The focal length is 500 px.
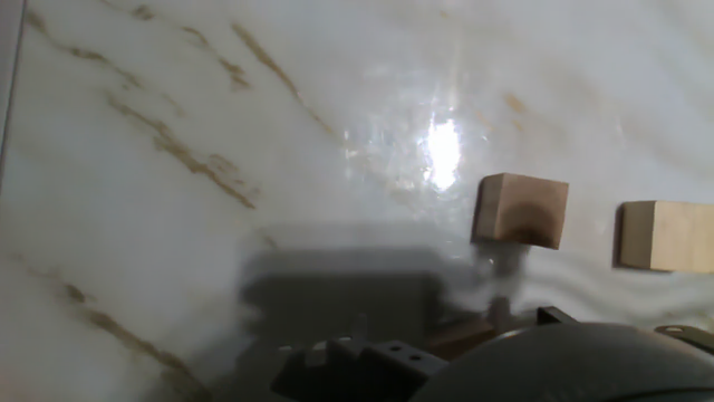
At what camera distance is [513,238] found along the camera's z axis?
22.0cm

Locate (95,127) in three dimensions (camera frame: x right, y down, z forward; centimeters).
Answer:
(-13.2, -3.7, 24.9)

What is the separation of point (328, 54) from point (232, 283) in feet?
0.401

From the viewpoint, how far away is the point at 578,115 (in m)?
0.251

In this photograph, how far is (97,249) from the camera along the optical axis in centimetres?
24.7

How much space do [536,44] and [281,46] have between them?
0.413 feet

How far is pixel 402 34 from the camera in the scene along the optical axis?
25.0 cm

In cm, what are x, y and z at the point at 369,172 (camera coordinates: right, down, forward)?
(0.3, -1.5, 25.0)

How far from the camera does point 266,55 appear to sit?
250 mm

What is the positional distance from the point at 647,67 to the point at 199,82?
22.2 cm

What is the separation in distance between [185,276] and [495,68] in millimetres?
184

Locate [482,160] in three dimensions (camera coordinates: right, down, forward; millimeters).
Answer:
(59, -21, 250)

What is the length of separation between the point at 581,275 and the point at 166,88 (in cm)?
22.4

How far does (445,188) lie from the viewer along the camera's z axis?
0.250m

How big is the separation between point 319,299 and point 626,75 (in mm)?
188

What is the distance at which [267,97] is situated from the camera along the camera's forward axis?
0.820 feet

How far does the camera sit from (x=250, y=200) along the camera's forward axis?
249mm

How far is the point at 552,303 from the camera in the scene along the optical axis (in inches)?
9.79
